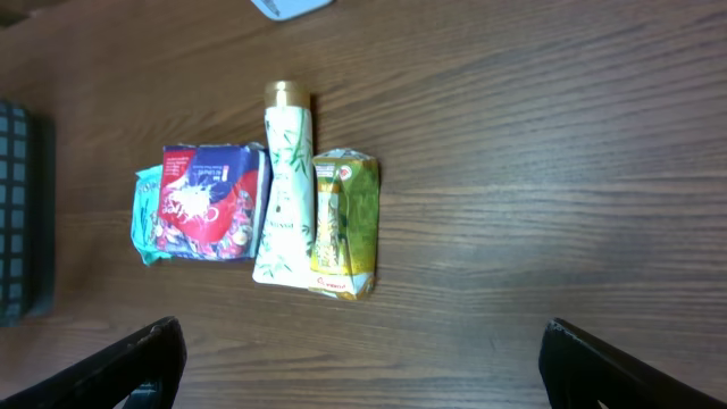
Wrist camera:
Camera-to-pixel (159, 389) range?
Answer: 8.5 cm or so.
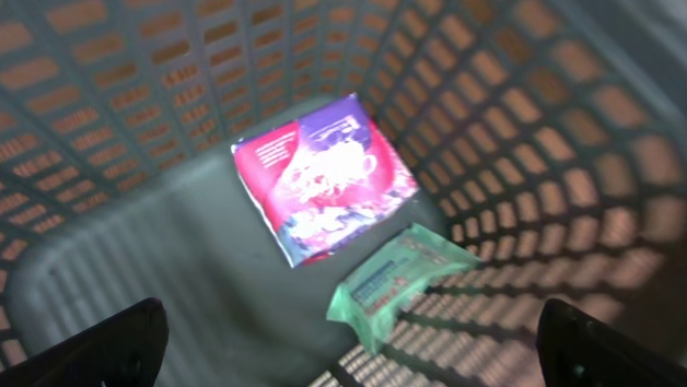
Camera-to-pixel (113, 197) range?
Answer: 30.1 cm or so.
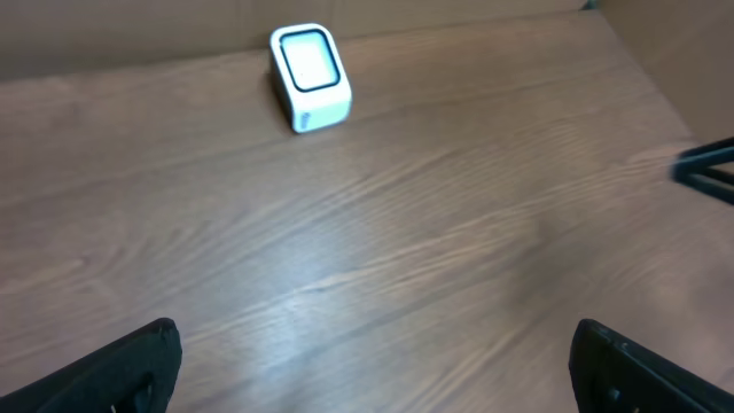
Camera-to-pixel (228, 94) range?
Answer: 53.9 cm or so.
